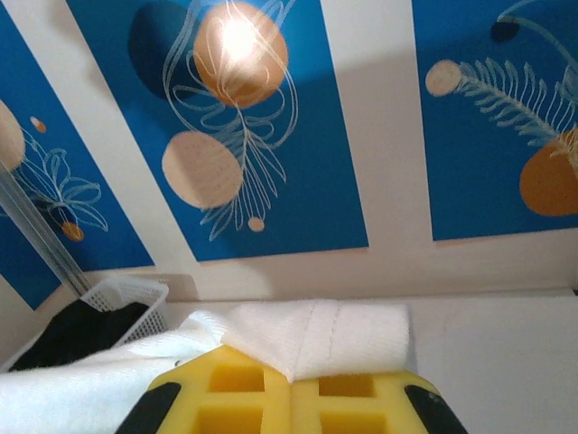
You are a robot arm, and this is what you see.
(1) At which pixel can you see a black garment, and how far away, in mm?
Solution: 77,333, 831 millimetres
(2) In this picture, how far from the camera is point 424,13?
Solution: 495 millimetres
